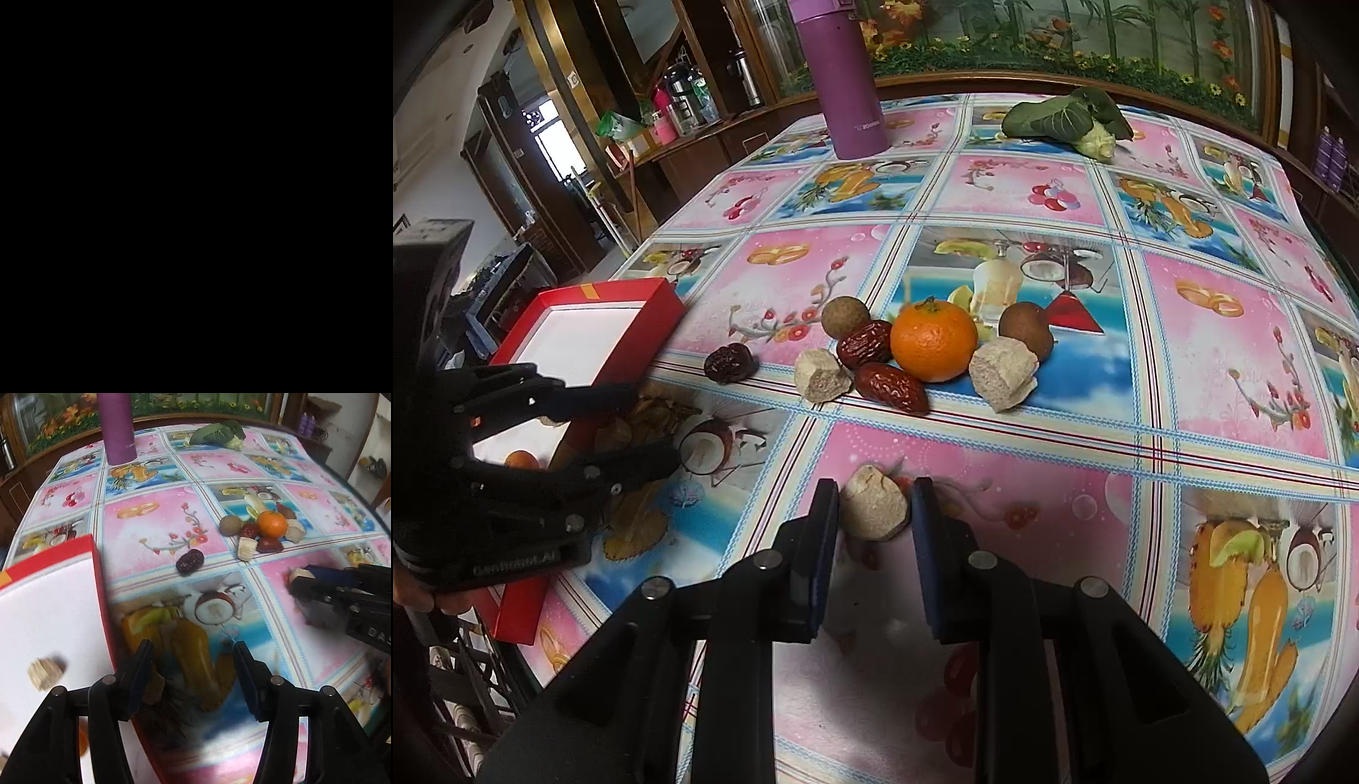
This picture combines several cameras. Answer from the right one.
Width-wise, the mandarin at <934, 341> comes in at 1.3 in.
